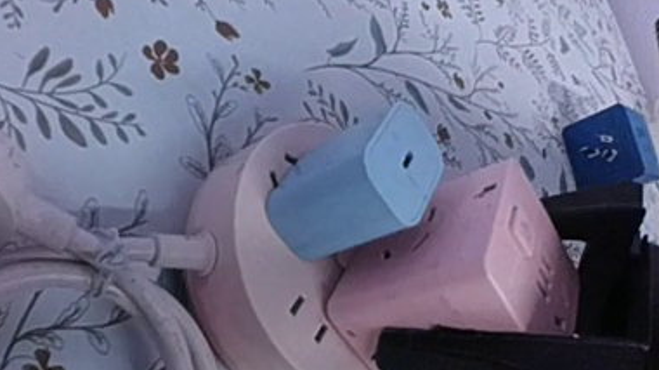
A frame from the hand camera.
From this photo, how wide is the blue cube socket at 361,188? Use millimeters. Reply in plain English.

A grasp on the blue cube socket at 361,188 requires a jaw opening of about 33 millimeters.

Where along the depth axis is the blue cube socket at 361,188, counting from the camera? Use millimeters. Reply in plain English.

Relative to the camera, the blue cube socket at 361,188 sits at a depth of 161 millimeters.

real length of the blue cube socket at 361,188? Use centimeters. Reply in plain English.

The actual length of the blue cube socket at 361,188 is close to 5.7 centimeters.

